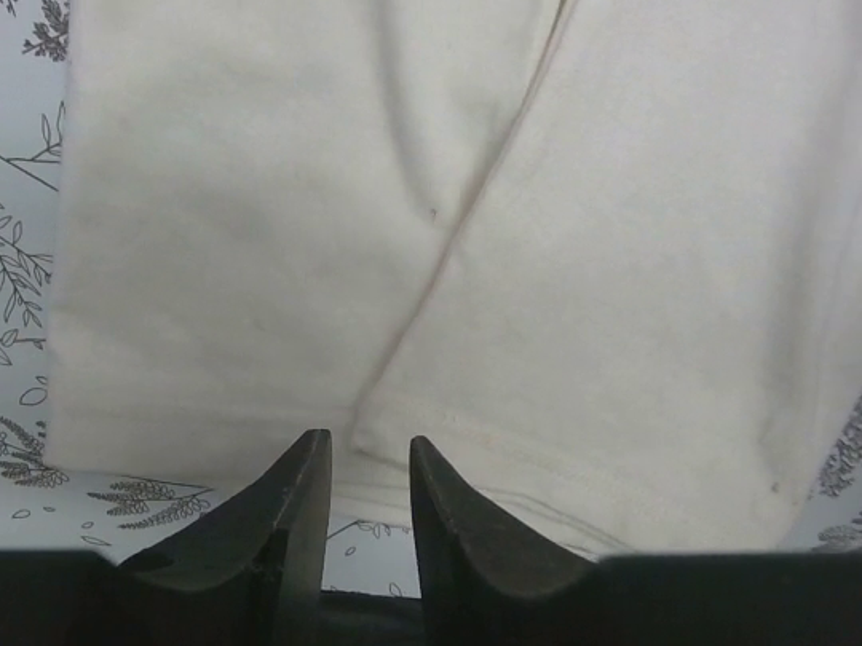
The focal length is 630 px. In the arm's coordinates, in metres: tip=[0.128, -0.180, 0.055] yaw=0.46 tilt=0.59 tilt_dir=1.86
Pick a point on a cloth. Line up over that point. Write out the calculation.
Cloth: at (629, 244)
Spot straight below the gripper: (354, 408)
Error right in the image ≈ 0.076 m
Error up in the image ≈ 0.045 m
Image right, in the arm's axes = (cos(yaw), sin(yaw)) = (cos(0.46), sin(0.46)) = (0.896, 0.444)
Image up, in the arm's axes = (-sin(yaw), cos(yaw)) = (-0.444, 0.896)
Move = error right × image right + error up × image up = 0.076 × (0.896, 0.444) + 0.045 × (-0.444, 0.896) = (0.048, 0.074) m
Goal = tip + move = (0.128, -0.180) + (0.048, 0.074) = (0.176, -0.106) m
Length of the move = √(0.048² + 0.074²) = 0.088 m
Lined up already (within 0.02 m)? 0.088 ≥ 0.02, so no
